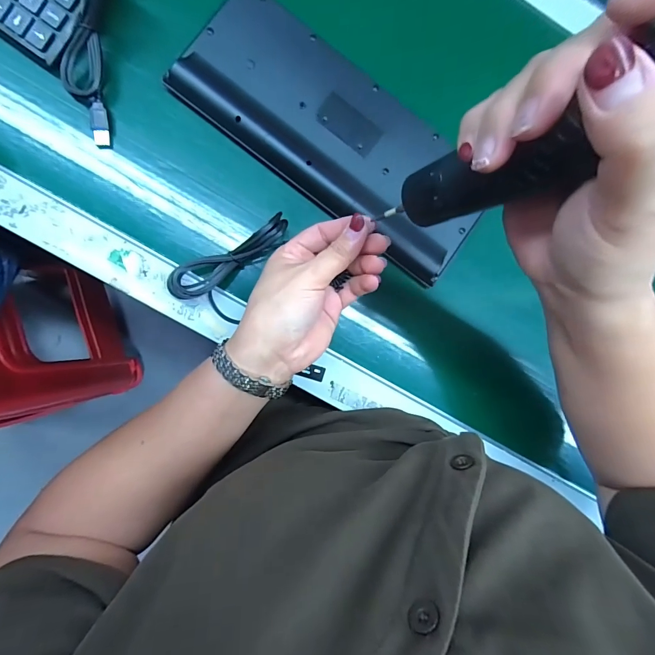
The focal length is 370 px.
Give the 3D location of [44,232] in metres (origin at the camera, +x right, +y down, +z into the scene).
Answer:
(-0.237, -0.080, 0.301)

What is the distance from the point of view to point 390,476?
8.88 inches

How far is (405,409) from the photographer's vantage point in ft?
1.14

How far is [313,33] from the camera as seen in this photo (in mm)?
324

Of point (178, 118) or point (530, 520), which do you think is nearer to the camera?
point (530, 520)

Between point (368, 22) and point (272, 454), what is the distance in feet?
1.24

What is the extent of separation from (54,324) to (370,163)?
1067 millimetres

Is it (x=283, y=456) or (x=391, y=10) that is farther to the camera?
(x=391, y=10)

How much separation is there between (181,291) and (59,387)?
59.6cm

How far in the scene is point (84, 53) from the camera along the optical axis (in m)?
0.29

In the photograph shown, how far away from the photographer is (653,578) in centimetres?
20.8

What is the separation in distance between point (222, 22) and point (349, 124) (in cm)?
13.9

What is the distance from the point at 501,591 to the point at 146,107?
17.76 inches

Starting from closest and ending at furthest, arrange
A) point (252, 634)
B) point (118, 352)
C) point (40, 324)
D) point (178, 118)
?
point (252, 634) → point (178, 118) → point (118, 352) → point (40, 324)

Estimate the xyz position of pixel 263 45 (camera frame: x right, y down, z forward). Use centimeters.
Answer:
(-5.8, -25.2, 32.1)

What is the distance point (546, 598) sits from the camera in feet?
0.55

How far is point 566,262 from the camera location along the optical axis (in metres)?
0.17

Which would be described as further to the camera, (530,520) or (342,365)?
(342,365)

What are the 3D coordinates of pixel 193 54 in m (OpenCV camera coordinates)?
(-0.116, -0.236, 0.310)

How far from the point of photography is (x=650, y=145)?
11.3 centimetres

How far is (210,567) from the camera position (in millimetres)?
180

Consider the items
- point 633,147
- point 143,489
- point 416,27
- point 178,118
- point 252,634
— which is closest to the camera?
point 633,147

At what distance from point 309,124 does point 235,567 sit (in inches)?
13.13
